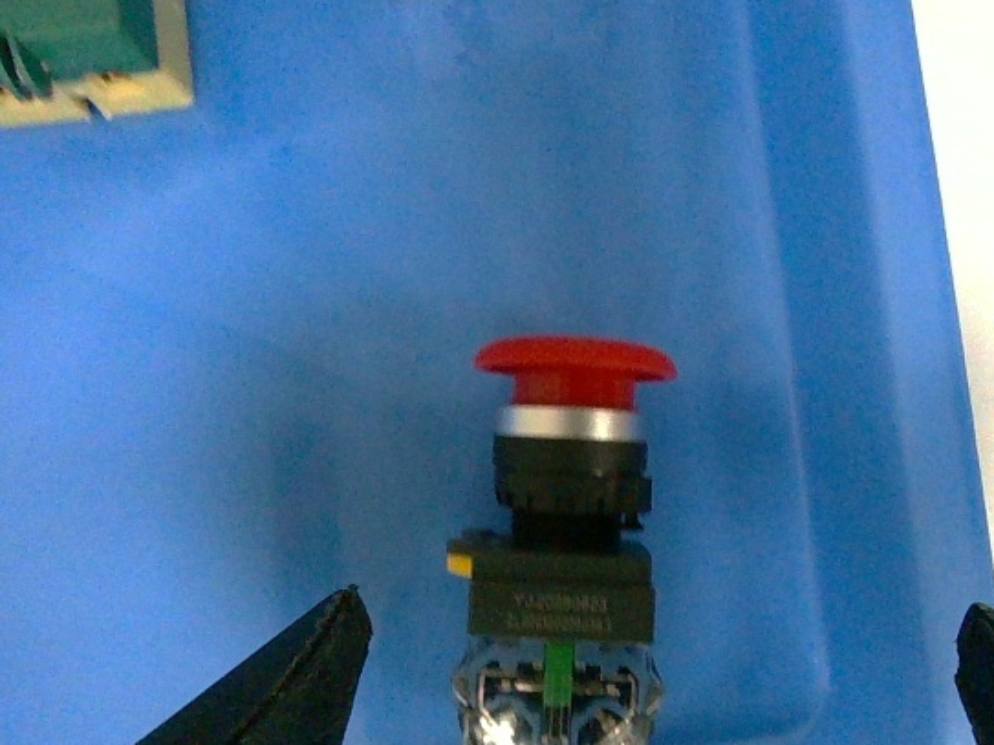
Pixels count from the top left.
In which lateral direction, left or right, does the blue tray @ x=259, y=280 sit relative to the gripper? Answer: Left
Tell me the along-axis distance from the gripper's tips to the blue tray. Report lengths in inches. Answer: 3.2 in
